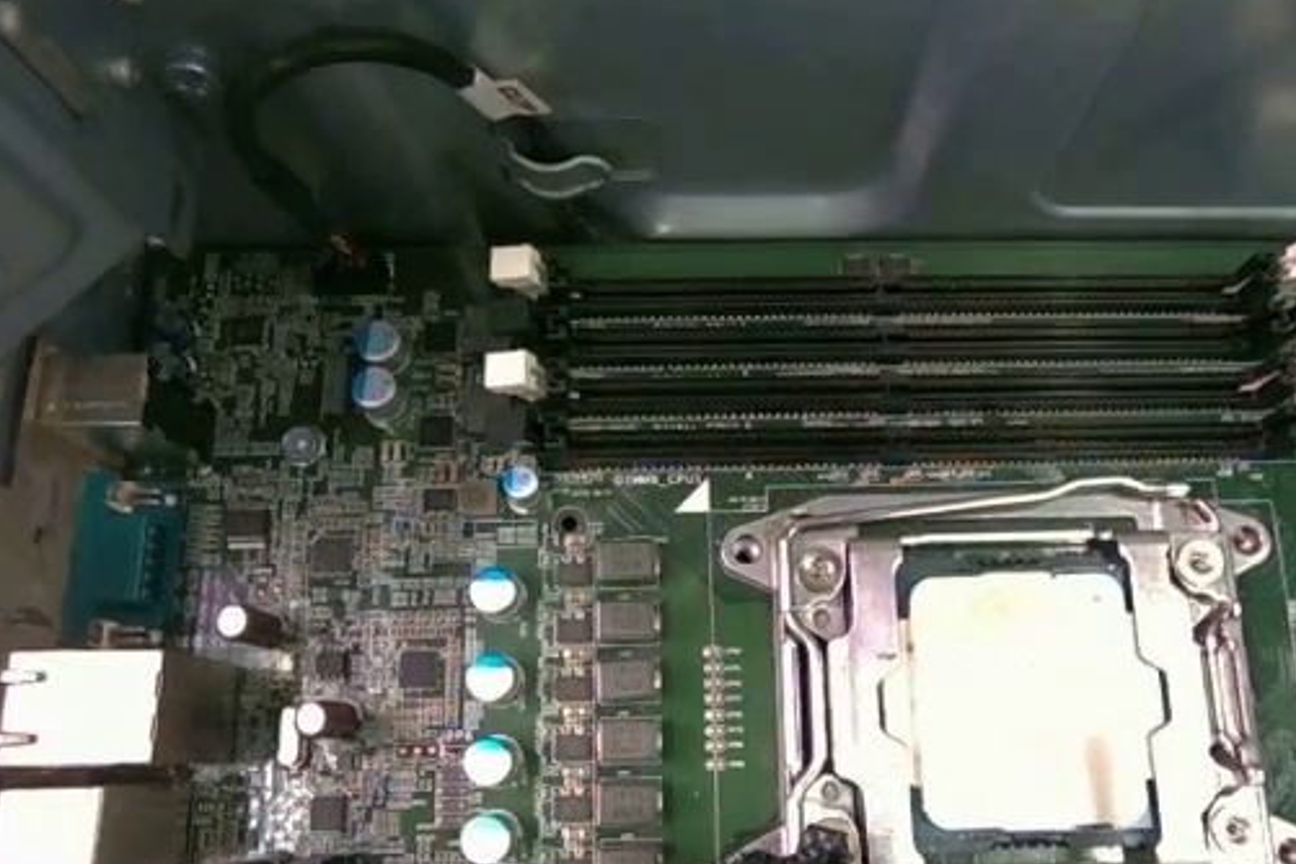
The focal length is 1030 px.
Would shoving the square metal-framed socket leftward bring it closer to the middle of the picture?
yes

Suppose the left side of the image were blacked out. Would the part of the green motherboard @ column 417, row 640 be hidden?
yes

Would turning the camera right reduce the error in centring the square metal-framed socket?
yes

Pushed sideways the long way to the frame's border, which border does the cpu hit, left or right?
left

